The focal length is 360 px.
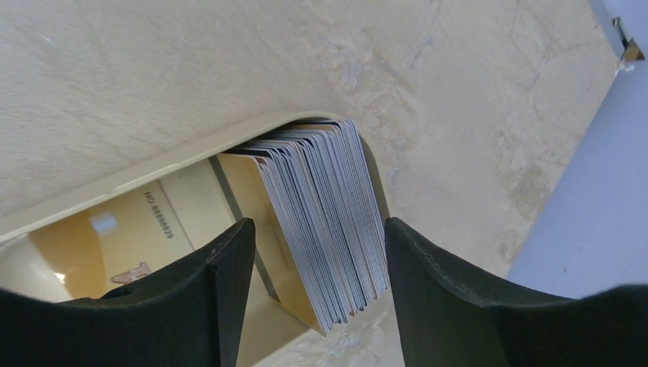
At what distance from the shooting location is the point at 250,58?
0.174 m

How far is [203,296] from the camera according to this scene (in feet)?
0.277

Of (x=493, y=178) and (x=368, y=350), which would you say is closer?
(x=368, y=350)

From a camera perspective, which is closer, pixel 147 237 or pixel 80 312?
pixel 80 312

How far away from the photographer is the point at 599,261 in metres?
0.290

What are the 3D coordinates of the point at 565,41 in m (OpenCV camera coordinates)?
(0.193, -0.114, 0.283)

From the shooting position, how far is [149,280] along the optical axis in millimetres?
84

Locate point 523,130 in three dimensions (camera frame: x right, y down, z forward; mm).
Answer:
(158, -42, 282)

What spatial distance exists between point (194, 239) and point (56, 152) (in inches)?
2.77

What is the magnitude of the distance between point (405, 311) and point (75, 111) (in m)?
0.151

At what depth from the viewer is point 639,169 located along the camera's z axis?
0.305 meters

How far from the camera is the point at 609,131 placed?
0.336m

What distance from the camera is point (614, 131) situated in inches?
13.21

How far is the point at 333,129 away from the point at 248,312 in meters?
0.117

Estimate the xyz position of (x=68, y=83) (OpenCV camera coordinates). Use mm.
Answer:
(-104, -41, 143)

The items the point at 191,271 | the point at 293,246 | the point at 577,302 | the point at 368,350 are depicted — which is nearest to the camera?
the point at 577,302

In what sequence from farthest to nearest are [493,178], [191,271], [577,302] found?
1. [493,178]
2. [191,271]
3. [577,302]

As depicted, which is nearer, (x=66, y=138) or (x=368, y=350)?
(x=66, y=138)

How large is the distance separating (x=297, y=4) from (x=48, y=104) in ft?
0.393

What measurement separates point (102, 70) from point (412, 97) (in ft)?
0.549

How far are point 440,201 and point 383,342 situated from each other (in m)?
0.112

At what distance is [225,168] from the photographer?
16.2cm

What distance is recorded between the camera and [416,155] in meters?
0.237
